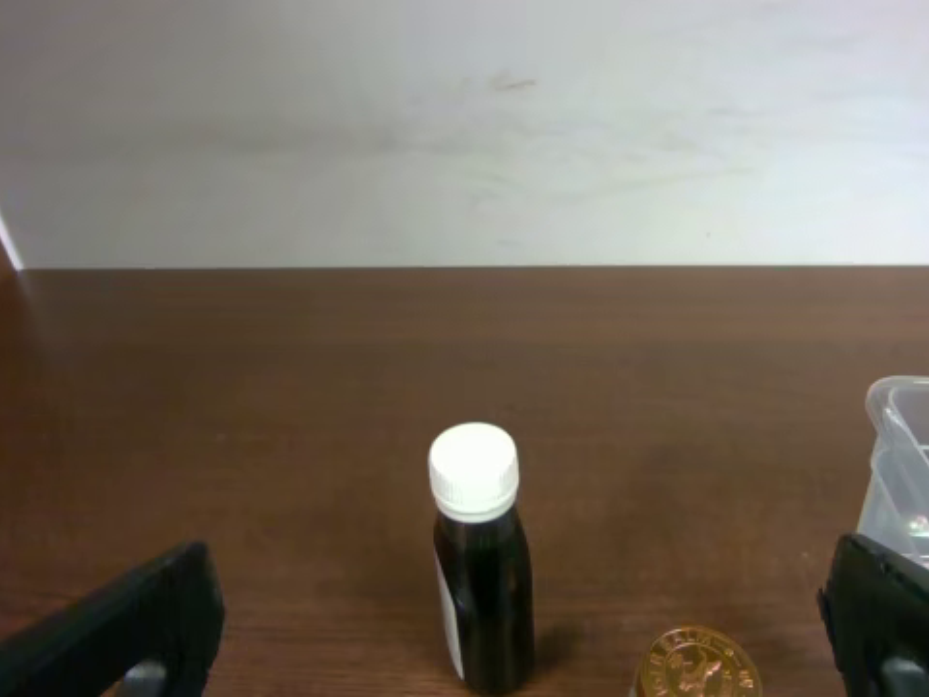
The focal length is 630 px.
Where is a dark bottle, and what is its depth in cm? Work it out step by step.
Position in the image: (473, 457)
Opposite edges: (436, 565), (526, 553)
Span in pixels = √((526 - 436)² + (565 - 553)²) = 91 px
Real span ≈ 3.2 cm
Depth = focal length × real span / span in pixels = 630 × 3.2 / 91 = 22.2 cm
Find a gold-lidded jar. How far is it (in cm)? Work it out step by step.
Position in the image: (695, 666)
Opposite edges: (643, 661), (749, 661)
Span in pixels = 749 - 643 = 106 px
Real span ≈ 3.5 cm
Depth = focal length × real span / span in pixels = 630 × 3.5 / 106 = 20.8 cm
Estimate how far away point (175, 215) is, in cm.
61.0
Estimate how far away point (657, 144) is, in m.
0.563
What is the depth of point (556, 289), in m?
0.581
